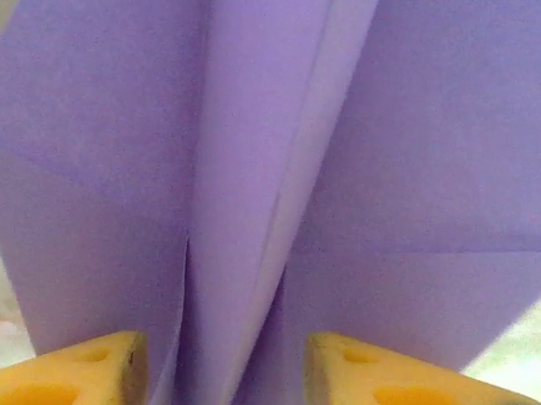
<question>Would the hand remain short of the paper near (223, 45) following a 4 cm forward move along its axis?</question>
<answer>no</answer>
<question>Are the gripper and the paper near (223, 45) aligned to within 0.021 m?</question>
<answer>no</answer>
